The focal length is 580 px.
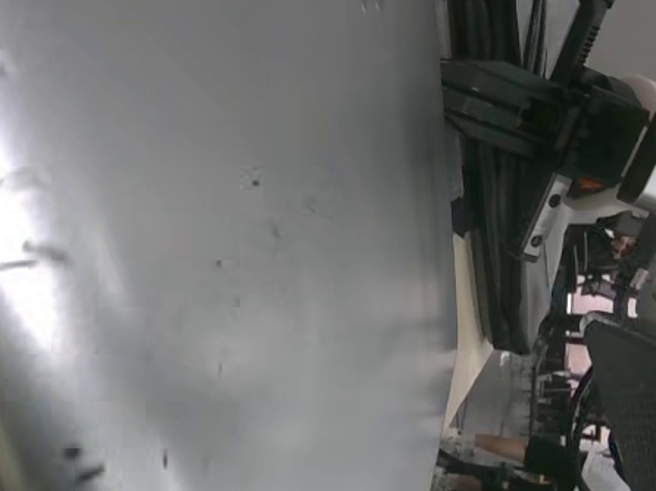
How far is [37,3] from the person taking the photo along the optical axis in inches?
3.42

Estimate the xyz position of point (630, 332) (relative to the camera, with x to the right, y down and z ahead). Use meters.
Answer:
(0.044, 0.013, 0.083)

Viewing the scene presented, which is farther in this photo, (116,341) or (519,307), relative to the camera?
(519,307)

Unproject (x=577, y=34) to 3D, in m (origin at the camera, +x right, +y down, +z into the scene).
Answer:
(0.103, -0.087, 0.243)

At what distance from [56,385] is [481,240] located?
0.283 meters

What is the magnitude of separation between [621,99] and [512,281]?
147 millimetres

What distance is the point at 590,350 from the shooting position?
0.318ft

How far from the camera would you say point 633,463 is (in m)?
0.082

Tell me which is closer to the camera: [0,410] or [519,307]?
[0,410]

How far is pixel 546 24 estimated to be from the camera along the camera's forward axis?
339 millimetres

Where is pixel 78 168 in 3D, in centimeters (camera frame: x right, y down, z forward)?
(-4.0, -1.2, 9.4)

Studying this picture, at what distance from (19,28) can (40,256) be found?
33mm

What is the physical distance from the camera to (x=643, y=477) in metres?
0.079

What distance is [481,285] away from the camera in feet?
1.194

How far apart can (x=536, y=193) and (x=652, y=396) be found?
0.188 metres

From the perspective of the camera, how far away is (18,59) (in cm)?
8.5

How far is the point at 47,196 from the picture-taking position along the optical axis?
89 mm

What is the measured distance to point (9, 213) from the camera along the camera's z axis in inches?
3.29

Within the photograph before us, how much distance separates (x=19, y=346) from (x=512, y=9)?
27.9 cm

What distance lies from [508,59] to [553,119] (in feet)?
0.230
